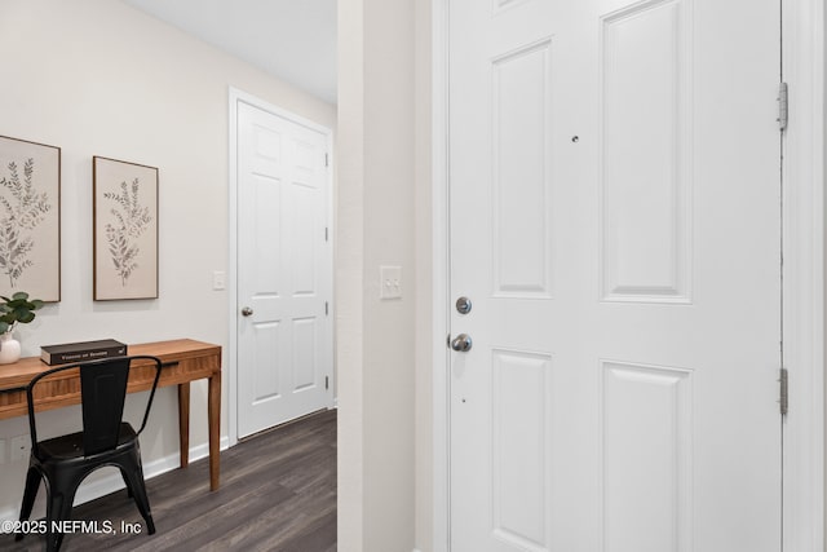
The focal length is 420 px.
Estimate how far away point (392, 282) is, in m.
1.467
